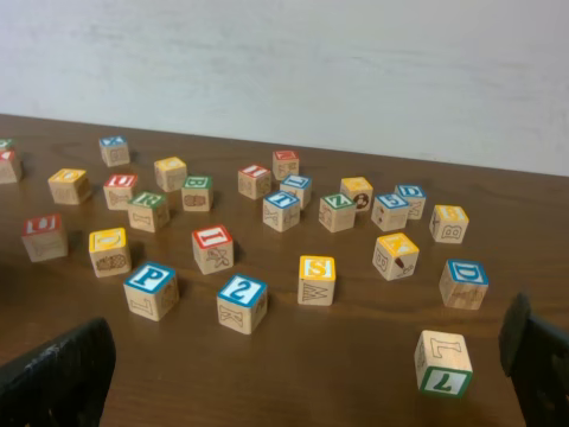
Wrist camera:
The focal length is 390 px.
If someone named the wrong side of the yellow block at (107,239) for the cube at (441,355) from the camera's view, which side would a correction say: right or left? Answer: right
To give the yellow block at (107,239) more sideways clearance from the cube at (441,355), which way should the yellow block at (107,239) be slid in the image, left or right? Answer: left
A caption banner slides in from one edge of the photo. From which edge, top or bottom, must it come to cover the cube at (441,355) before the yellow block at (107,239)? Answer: bottom
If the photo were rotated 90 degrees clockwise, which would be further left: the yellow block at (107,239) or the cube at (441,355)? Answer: the cube
